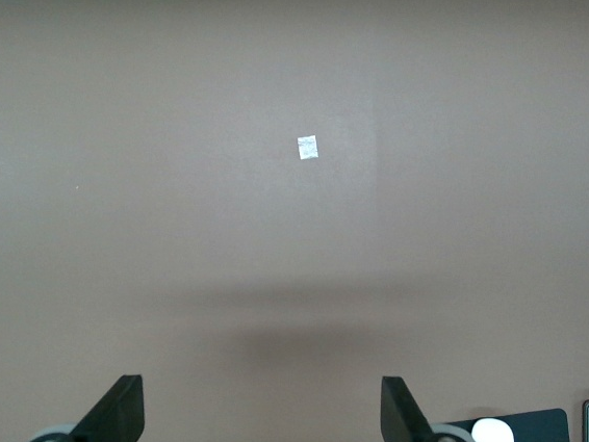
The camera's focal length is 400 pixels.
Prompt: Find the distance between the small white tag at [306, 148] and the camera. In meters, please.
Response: 0.545m.

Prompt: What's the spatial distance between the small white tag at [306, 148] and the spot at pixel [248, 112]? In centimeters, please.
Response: 9.1cm.

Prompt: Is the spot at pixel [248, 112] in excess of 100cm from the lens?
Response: No.

